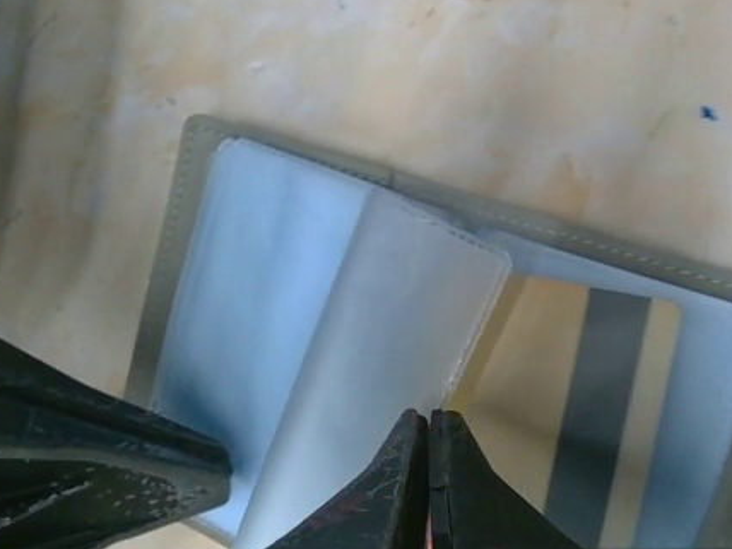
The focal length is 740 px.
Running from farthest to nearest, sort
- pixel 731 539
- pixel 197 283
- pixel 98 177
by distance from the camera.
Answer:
pixel 98 177
pixel 197 283
pixel 731 539

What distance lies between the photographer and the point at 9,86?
243 mm

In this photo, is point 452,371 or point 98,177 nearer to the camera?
point 452,371

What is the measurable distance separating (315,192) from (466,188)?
1.42 inches

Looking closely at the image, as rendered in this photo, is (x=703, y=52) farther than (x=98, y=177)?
No

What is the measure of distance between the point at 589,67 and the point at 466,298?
5.9 centimetres

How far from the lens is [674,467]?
0.147m

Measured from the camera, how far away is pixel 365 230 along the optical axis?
16.8 centimetres

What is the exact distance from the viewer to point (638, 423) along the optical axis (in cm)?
15.0

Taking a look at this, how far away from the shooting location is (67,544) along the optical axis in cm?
16.7

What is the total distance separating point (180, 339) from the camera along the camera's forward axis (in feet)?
0.660

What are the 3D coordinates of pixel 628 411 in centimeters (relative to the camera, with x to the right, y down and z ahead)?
(5.6, 2.9, 15.2)

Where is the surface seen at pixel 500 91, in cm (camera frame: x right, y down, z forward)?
(3.2, -4.2, 17.3)

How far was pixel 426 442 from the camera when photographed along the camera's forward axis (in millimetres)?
122

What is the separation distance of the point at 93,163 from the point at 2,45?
0.054 m

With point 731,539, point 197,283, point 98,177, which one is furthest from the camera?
point 98,177

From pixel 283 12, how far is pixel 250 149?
38 millimetres

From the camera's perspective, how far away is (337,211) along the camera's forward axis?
0.585 feet

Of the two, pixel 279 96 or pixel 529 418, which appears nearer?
pixel 529 418

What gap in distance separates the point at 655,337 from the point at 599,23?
0.235 feet

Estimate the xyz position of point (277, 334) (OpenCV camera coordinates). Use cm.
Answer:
(-2.1, 1.5, 18.4)

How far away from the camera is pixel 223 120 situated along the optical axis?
0.207 m

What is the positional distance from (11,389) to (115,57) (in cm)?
11.4
